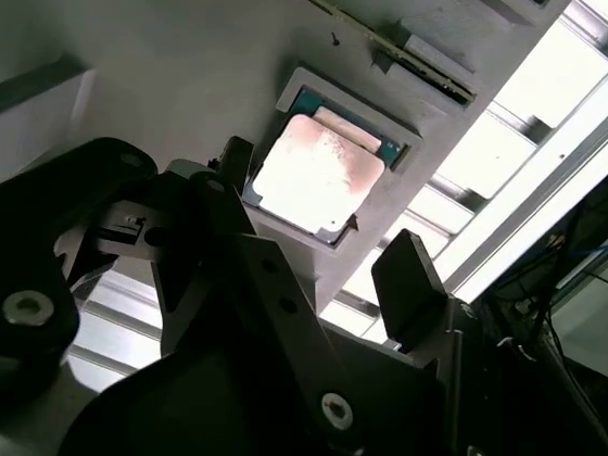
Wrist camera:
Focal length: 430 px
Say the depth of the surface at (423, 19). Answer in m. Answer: 0.156 m
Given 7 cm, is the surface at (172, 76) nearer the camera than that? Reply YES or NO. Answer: NO
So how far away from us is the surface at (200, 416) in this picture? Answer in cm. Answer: 6.3 cm
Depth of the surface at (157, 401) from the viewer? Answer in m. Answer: 0.062 m
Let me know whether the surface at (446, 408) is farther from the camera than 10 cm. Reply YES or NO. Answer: NO
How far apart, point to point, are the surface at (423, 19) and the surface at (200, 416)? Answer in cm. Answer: 15.1 cm
